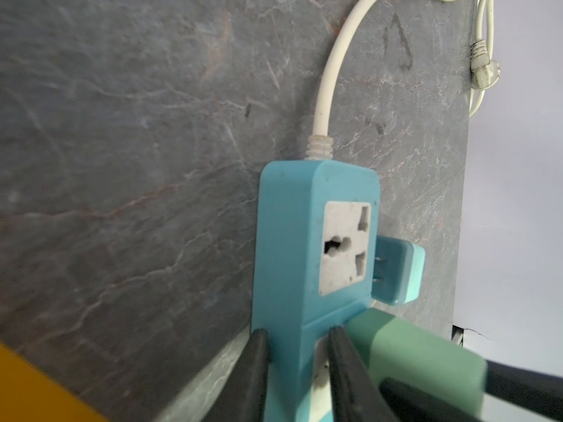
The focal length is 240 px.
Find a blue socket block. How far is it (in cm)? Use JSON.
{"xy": [296, 314], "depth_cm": 8.6}
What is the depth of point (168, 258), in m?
0.081
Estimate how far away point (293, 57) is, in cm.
10.9
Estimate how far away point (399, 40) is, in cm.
17.6
